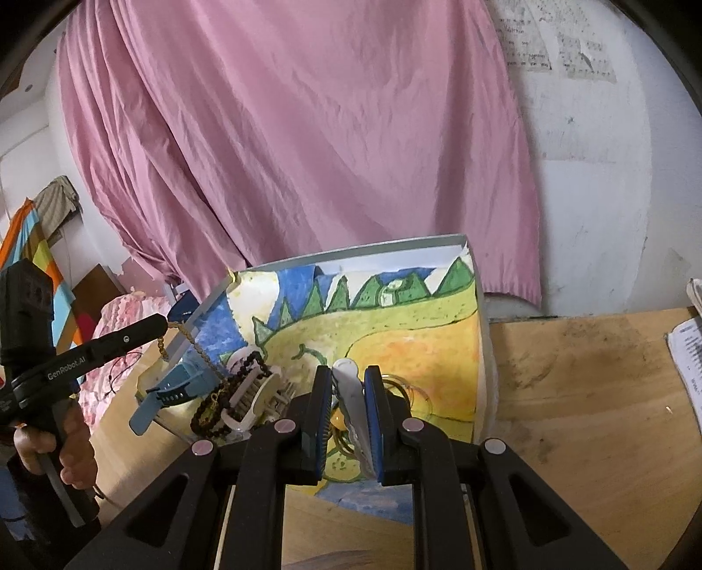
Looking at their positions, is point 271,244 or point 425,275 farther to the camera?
point 271,244

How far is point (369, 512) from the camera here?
3.78 inches

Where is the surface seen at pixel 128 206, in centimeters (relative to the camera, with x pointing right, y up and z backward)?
(-108.4, 49.1, -94.5)

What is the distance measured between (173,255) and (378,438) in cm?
89.5

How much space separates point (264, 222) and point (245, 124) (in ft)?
1.09

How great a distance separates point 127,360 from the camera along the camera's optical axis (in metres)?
1.07

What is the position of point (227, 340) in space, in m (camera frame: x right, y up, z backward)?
(-0.151, -0.045, -0.318)

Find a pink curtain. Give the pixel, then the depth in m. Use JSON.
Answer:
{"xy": [307, 132], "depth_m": 0.611}

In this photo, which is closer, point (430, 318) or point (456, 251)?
point (430, 318)

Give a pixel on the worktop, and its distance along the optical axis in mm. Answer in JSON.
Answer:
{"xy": [571, 386], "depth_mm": 133}

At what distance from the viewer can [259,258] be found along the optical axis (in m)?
0.85

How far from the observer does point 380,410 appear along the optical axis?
0.267ft

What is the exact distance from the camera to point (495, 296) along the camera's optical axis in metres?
0.76

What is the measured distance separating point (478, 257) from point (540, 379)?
624 mm

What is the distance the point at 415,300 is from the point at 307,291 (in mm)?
141

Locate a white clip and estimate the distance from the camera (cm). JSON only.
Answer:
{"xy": [351, 395], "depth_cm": 11.2}

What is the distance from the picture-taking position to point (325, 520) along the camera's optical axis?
0.428ft

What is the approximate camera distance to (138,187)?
0.67m

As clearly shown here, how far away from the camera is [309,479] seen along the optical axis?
6.1cm

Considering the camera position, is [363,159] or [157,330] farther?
[363,159]
